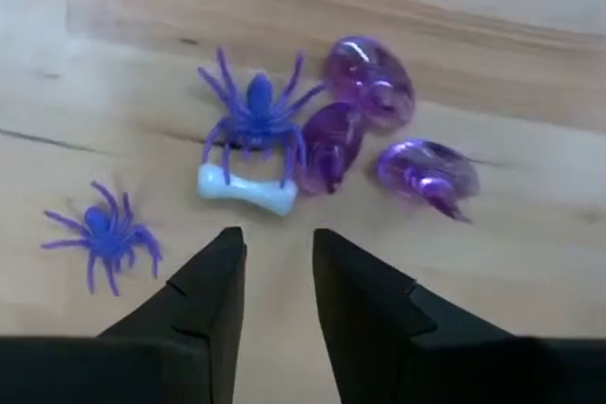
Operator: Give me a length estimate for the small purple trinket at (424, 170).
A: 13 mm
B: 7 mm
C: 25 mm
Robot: C
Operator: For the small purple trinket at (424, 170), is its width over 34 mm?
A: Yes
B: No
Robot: B
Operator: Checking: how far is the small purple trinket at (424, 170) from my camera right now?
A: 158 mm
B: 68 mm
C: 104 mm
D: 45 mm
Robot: C
